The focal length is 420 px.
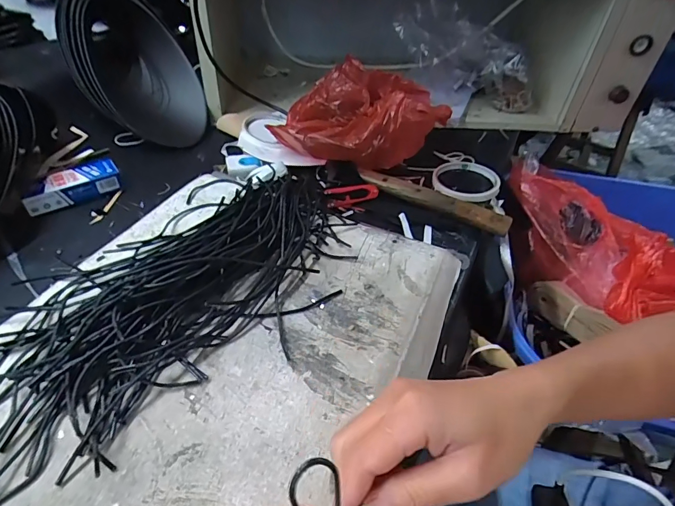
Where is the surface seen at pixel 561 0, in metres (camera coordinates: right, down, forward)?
(0.353, -0.399, 0.660)

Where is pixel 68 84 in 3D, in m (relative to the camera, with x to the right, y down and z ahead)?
(-0.362, -0.227, 0.564)

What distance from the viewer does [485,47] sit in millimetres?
631

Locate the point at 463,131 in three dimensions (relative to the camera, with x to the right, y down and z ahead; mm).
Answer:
(202, -195, 675)

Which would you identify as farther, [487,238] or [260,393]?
[487,238]

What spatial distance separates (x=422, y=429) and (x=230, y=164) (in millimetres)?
433

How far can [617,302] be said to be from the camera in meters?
0.403

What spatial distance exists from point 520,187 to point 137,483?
643mm

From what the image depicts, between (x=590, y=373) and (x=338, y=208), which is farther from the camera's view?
(x=338, y=208)

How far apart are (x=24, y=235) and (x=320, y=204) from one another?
1.041 feet

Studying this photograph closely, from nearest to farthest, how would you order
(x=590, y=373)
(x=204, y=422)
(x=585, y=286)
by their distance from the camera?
1. (x=590, y=373)
2. (x=204, y=422)
3. (x=585, y=286)

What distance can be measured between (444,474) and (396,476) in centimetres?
2.3

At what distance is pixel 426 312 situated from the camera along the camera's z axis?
1.208 feet

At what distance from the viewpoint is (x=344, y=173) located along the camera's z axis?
1.779 feet

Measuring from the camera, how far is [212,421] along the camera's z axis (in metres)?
0.284

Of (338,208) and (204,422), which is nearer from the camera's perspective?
(204,422)

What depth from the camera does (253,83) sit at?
730 mm

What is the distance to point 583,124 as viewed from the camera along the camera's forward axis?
675 mm

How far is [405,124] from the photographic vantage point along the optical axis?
47.6cm

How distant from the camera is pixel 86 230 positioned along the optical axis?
1.509ft

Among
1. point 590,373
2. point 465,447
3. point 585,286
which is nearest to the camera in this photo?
point 465,447

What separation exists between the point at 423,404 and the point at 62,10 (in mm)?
676

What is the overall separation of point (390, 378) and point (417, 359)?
34 millimetres
